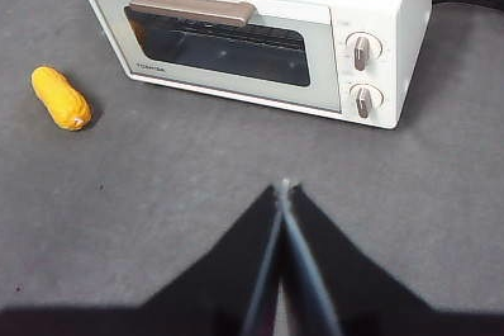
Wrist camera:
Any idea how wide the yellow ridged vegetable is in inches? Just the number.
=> 1.6
